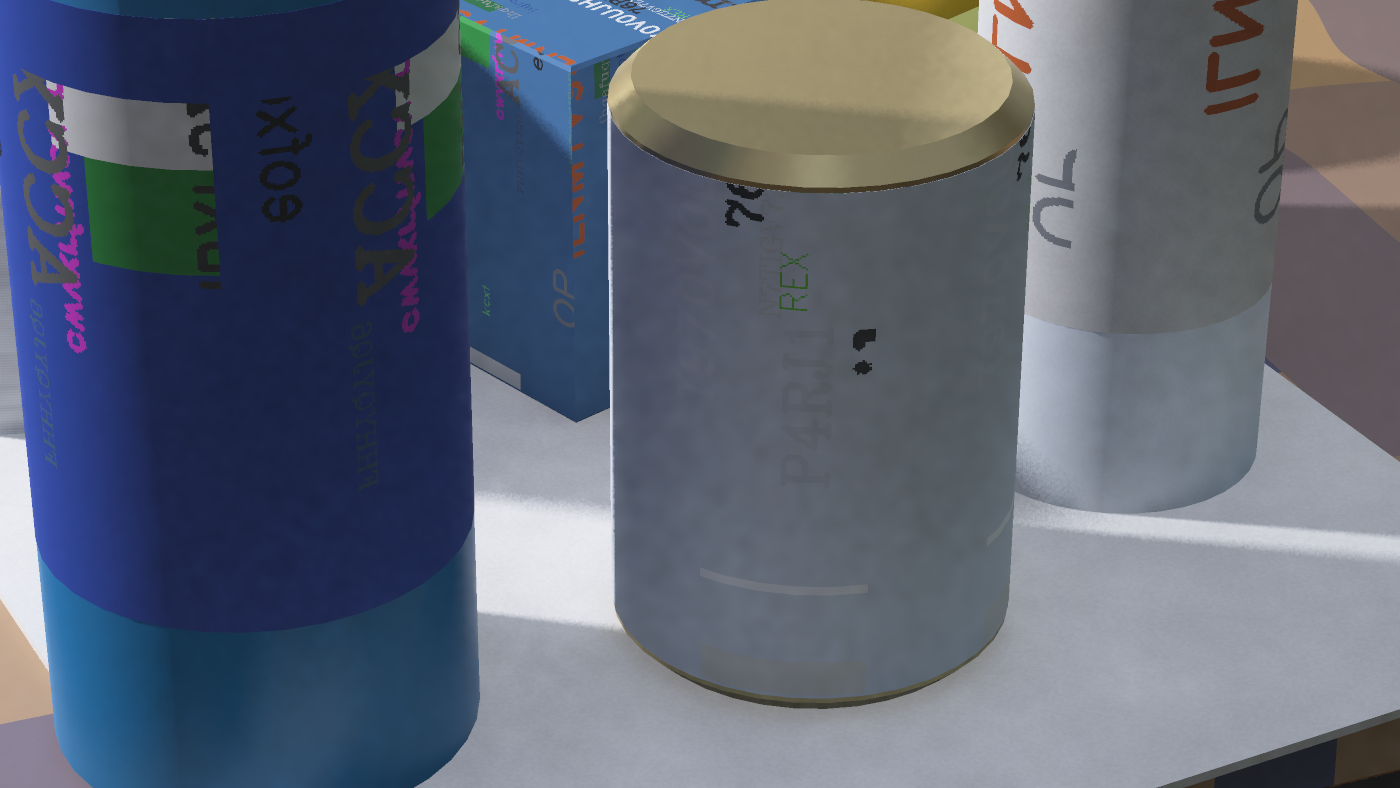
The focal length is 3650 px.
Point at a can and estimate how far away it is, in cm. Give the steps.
Position in the image: (815, 346)
Edges: (609, 354), (1021, 354)
Size in the image = 1021 - 609 = 412 px
Physical size ≈ 7.3 cm
Distance = focal length × physical size / size in the image = 3650 × 7.3 / 412 = 64.7 cm
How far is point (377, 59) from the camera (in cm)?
56.6
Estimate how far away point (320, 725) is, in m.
0.616
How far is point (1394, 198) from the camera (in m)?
0.843
